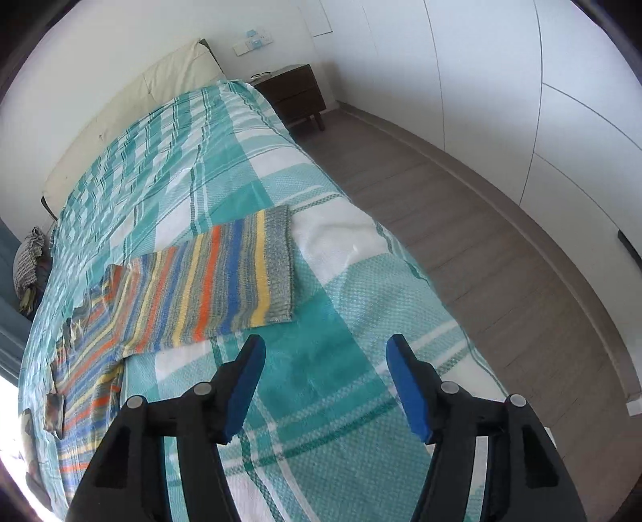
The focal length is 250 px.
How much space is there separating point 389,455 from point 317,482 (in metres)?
0.045

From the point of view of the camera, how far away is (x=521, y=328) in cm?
49.4

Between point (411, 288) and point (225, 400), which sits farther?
point (411, 288)

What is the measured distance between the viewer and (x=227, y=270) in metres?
0.199

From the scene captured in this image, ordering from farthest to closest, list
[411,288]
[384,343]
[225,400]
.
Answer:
[411,288] > [384,343] > [225,400]

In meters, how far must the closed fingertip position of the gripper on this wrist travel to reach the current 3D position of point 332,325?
0.027

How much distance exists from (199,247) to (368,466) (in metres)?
0.238

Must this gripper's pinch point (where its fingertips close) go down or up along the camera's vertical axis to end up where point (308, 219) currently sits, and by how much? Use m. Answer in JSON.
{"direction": "up", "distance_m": 0.083}

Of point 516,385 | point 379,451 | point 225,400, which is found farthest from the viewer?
point 516,385

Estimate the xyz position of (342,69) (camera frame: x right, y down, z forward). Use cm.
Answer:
(10.1, -116.3, 104.5)

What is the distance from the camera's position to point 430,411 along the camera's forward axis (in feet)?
0.209

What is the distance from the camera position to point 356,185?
0.979 m

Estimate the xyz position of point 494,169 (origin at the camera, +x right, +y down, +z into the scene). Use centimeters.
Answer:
(54.3, -33.4, 59.9)

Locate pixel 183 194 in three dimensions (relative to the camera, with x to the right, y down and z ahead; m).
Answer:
(-0.218, -0.124, 0.324)

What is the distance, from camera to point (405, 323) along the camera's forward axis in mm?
144

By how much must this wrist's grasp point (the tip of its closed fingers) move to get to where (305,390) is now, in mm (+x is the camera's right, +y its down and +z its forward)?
(-12, 34, 9)

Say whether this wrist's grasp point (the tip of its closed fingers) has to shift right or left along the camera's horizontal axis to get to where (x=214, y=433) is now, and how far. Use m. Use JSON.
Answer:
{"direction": "left", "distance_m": 0.033}

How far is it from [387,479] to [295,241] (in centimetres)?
17.8

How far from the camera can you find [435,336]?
13.7cm

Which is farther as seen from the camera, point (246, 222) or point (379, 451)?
point (246, 222)

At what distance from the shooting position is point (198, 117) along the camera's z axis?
82.2cm

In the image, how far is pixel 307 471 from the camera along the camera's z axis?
0.366ft

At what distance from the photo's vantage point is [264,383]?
147mm

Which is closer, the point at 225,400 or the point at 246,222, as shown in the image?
the point at 225,400

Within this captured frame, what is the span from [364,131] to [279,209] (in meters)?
1.262

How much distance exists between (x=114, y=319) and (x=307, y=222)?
293mm

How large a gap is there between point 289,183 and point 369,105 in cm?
119.8
